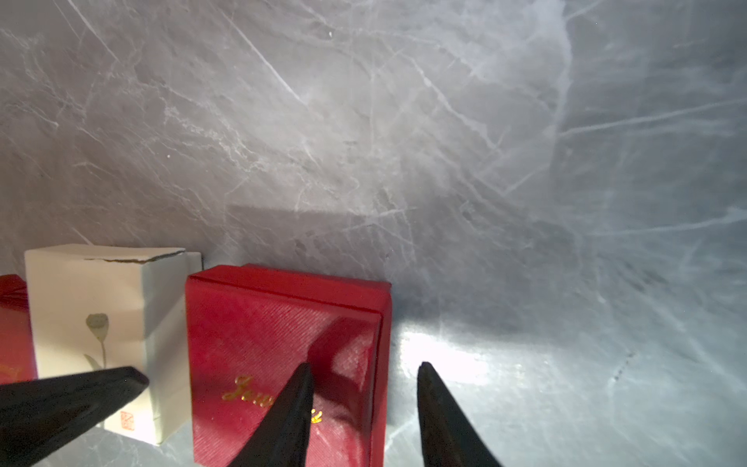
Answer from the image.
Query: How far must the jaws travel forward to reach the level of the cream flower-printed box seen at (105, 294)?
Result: Roughly 38 mm
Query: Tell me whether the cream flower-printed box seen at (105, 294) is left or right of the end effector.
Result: Left
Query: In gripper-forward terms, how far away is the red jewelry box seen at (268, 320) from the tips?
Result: Roughly 11 mm
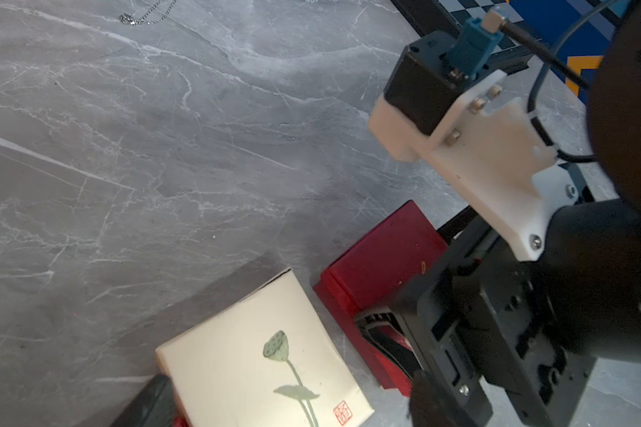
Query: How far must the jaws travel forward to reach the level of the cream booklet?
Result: Roughly 58 mm
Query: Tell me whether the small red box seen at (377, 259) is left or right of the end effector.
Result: Right
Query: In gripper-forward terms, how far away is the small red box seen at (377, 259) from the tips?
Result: Roughly 131 mm
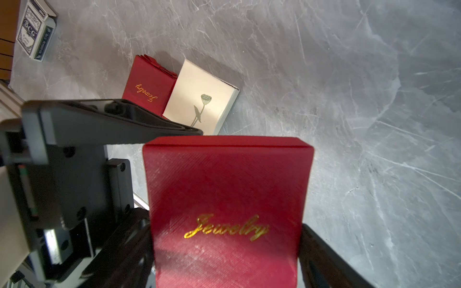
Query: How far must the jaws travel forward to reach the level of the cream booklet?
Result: Roughly 172 mm
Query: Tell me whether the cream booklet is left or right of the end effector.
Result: Left
